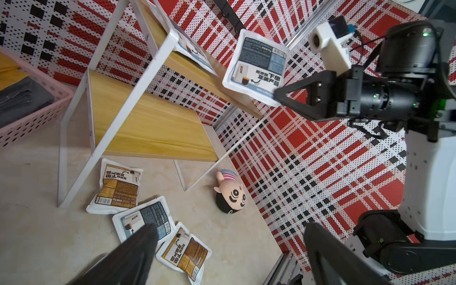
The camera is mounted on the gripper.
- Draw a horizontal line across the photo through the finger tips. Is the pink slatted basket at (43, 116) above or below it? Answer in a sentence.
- In the photo, the pink slatted basket at (43, 116) is above the finger tips.
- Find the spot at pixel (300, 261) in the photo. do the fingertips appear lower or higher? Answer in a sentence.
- The fingertips are higher in the photo.
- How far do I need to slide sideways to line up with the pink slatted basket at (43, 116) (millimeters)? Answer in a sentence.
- The off-center distance of the pink slatted basket at (43, 116) from the gripper centerline is 372 millimeters left.
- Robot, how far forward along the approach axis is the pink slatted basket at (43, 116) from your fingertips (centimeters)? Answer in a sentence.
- The axial distance from the jaws to the pink slatted basket at (43, 116) is 24.2 centimeters.
